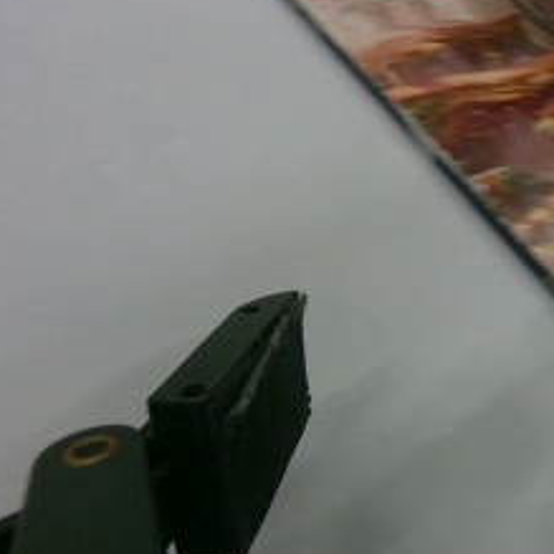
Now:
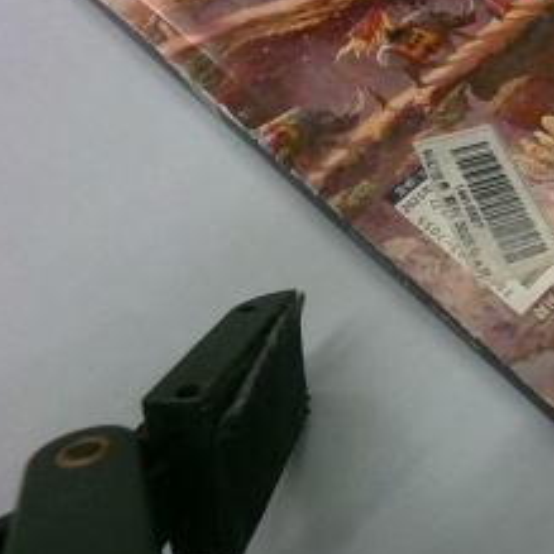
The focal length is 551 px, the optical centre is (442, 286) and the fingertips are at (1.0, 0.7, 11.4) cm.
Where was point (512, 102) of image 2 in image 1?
out of view
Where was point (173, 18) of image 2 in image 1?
[398, 70]
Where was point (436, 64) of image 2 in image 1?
out of view
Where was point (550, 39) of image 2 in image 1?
out of view
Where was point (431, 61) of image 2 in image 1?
out of view
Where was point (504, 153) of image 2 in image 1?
out of view
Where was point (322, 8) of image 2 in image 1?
[521, 86]
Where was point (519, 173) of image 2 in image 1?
out of view
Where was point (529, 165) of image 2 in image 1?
out of view
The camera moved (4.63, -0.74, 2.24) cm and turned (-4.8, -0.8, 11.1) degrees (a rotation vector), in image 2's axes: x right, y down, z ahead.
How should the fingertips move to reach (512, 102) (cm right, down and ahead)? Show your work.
Match in image 1: out of view, so can't triangulate
Estimated depth ≈ 13.3 cm
Right of the camera = (x − centre x) × depth / focal length = (512 − 442) × 13.3 / 551 = 1.7 cm
Down from the camera = (y − centre y) × depth / focal length = (102 − 286) × 13.3 / 551 = -4.4 cm
From the fingertips = (right, down, depth) − fingertips = (1.7, -4.4, 13.3) − (1.0, 0.7, 11.4) = (0.7, -5.1, 1.9) cm
Would closing now pinch that exact spot? no
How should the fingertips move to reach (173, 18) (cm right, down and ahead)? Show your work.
Match in image 1: (398, 70)
Lens distortion: small
Without the rotation = (398, 70) rotated by (4.8, 0.8, -11.1) degrees = (357, 28)
Parallax in x = 357 − 173 = 184 px
Pixels from centre = 357 − 442 = -85 px
Depth = (focal length × move right − pixels from centre × move ahead) / parallax = (551 × 4.63 − (-85) × 2.24) / 184 = (2551.13 − (-190.4)) / 184 = 2741.53 / 184 = 14.9 cm
Right of the camera = (x − centre x) × depth / focal length = (173 − 442) × 14.9 / 551 = -7.3 cm
Down from the camera = (y − centre y) × depth / focal length = (18 − 286) × 14.9 / 551 = -7.2 cm
From the fingertips = (right, down, depth) − fingertips = (-7.3, -7.2, 14.9) − (1.0, 0.7, 11.4) = (-8.3, -7.9, 3.5) cm
Would closing now pinch that exact spot? no
